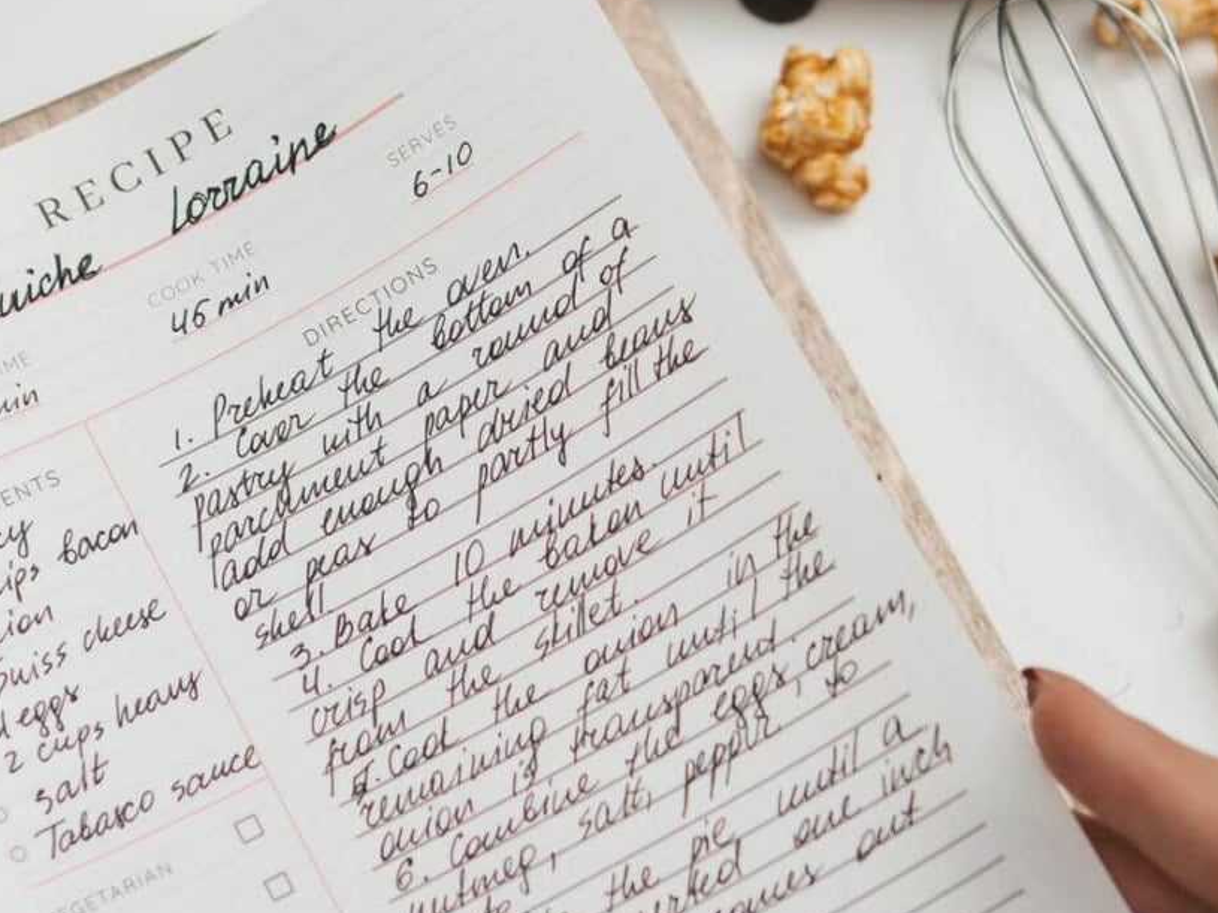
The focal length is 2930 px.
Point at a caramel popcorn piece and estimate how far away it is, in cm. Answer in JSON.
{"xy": [821, 123], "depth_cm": 44.1}
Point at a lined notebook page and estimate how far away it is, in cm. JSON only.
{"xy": [407, 779], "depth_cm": 39.2}
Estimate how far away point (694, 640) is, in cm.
39.7
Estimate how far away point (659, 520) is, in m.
0.401
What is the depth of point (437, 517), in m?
0.403
